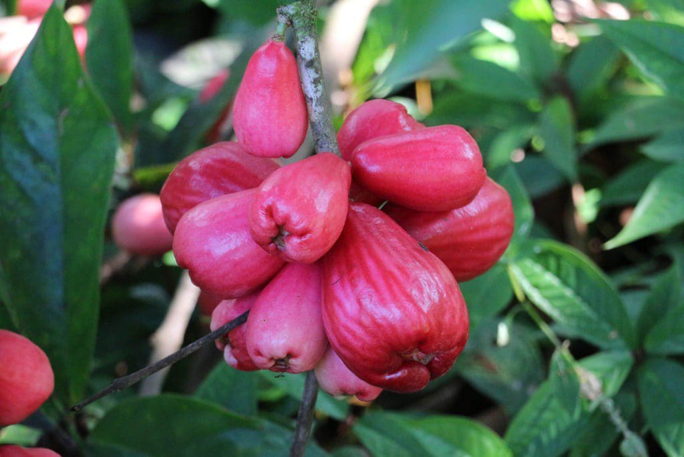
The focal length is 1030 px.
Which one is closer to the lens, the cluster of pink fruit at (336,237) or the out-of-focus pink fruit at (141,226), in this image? The cluster of pink fruit.
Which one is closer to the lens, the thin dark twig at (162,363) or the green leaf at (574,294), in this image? The thin dark twig.
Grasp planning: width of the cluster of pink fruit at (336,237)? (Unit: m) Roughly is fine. About 0.10 m.
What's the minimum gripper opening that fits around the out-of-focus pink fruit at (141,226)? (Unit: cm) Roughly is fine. About 4 cm.
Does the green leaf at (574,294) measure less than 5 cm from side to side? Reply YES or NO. YES.
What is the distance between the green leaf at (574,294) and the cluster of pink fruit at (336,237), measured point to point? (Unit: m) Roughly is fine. About 0.21 m.
